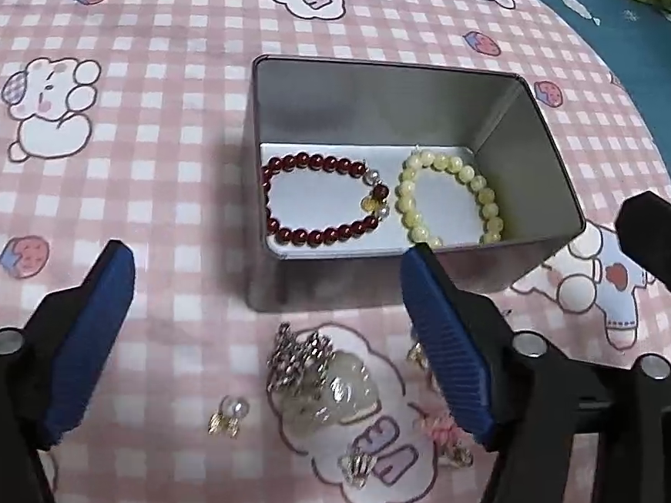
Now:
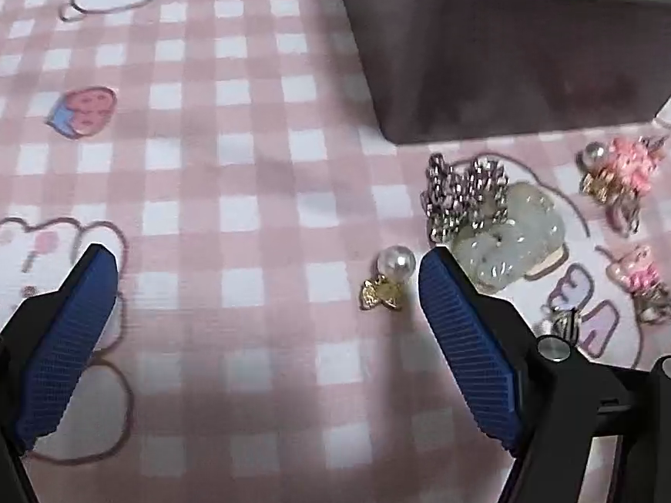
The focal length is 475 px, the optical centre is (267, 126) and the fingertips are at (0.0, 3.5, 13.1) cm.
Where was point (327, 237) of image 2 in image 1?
[192, 380]
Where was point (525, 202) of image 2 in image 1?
[348, 370]
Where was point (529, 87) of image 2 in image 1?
[381, 269]
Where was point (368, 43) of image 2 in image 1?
[249, 220]
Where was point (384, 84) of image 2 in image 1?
[251, 264]
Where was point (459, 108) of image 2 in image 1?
[315, 285]
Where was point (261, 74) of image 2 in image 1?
[160, 241]
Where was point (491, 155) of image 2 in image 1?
[333, 326]
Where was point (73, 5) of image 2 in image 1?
[19, 143]
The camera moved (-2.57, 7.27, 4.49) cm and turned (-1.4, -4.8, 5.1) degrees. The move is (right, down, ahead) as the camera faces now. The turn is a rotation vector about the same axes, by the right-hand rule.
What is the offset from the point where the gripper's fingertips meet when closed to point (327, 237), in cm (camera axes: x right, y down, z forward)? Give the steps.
Match in image 1: (192, 380)
Lens distortion: too large to triangulate
Depth by eye ≈ 14.0 cm
Right of the camera = (x - centre x) × depth / focal length = (327 - 267) × 14.0 / 475 = 1.8 cm
Down from the camera = (y - centre y) × depth / focal length = (237 - 126) × 14.0 / 475 = 3.3 cm
Offset = (right, down, depth) - fingertips = (1.8, 3.3, 14.0) - (0.0, 3.5, 13.1) = (1.8, -0.2, 0.9) cm
If I closed now, would that point be between the fingertips? maybe
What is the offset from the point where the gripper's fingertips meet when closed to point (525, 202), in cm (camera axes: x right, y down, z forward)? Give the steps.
Match in image 1: (348, 370)
Lens distortion: too large to triangulate
Depth by eye ≈ 13.7 cm
Right of the camera ≈ 8.4 cm
Down from the camera ≈ 2.5 cm
Offset = (right, down, depth) - fingertips = (8.4, 2.5, 13.7) - (0.0, 3.5, 13.1) = (8.4, -1.0, 0.6) cm
If I closed now, would that point be between the fingertips? no
